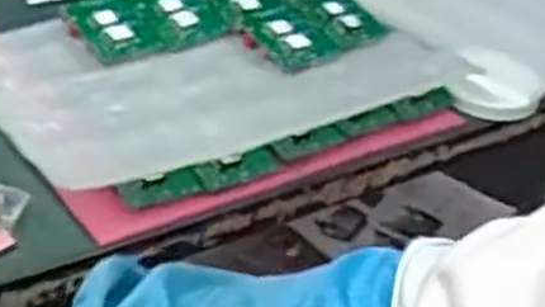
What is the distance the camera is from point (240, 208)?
790mm

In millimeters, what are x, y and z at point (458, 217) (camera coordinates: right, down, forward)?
(235, 82, 1276)

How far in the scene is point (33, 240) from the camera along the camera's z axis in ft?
2.393

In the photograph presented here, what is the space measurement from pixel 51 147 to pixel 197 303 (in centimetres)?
35.4

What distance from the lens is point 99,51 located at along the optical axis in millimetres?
888

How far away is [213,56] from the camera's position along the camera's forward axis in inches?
36.23

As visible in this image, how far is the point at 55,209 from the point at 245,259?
398 mm

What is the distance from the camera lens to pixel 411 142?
0.896 metres

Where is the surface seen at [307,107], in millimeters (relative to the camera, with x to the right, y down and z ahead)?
(30, -41, 860)

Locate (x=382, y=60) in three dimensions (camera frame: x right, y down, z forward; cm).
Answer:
(10.2, -8.8, 92.6)

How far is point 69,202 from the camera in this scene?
2.392 feet

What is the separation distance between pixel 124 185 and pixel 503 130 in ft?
1.310

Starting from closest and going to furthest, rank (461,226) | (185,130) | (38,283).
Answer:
(38,283), (185,130), (461,226)

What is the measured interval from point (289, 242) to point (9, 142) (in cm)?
43.7

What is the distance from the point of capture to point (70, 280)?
28.49 inches

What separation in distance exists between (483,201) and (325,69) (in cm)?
46.2

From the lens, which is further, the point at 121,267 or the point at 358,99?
the point at 358,99

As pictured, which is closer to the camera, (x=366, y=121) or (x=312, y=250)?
(x=366, y=121)

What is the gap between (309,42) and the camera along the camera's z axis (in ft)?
3.034

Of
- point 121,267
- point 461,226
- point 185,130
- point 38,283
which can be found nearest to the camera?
point 121,267

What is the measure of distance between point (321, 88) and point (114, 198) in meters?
0.239

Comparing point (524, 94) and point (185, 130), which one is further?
point (524, 94)

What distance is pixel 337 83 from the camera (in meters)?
0.896
